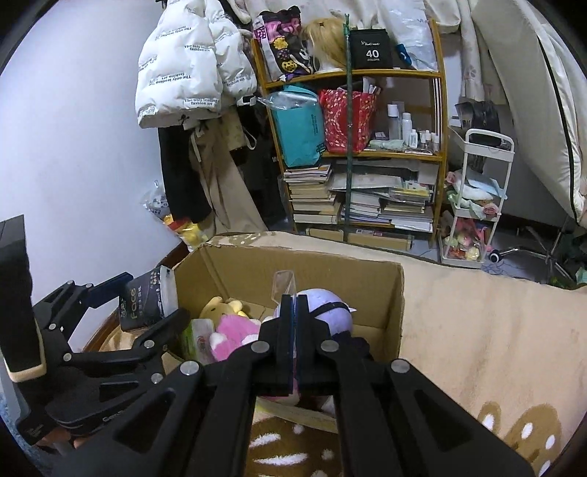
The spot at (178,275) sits 0.249 meters from the camera.
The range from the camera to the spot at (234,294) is 0.315 meters.
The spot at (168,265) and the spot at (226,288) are 1.032 meters apart.
